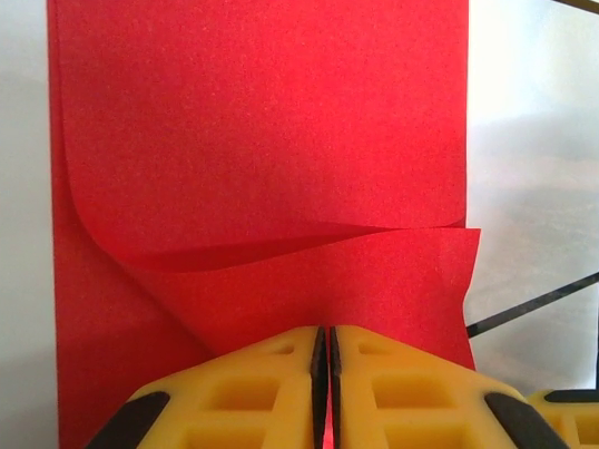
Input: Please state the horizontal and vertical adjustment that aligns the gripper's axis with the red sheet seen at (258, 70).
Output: left 1.3 centimeters; up 5.4 centimeters
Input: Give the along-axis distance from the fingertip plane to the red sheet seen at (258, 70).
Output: 1.6 centimeters
